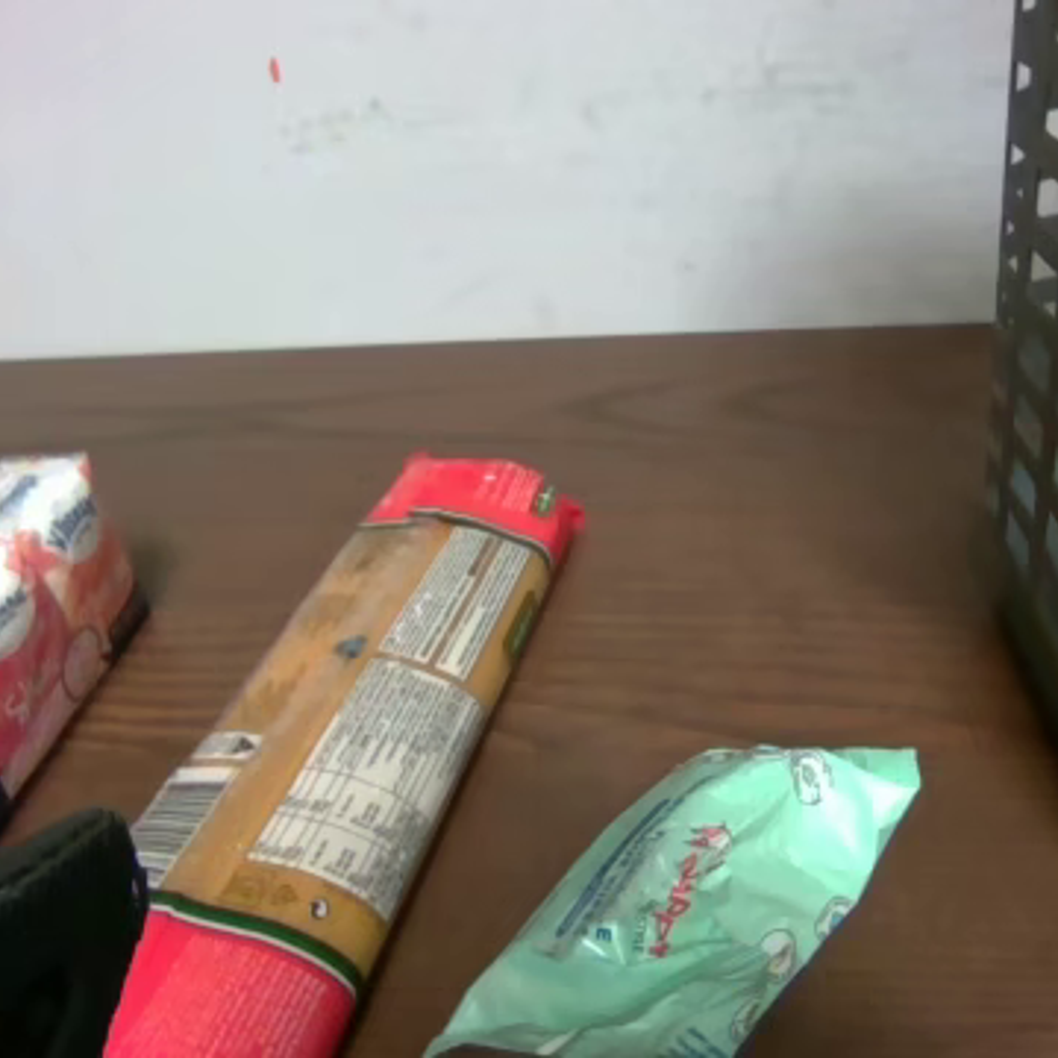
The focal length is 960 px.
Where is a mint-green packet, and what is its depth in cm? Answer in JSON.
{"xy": [697, 906], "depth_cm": 22.2}
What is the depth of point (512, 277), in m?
0.595
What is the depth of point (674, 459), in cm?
48.2
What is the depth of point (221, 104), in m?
0.542
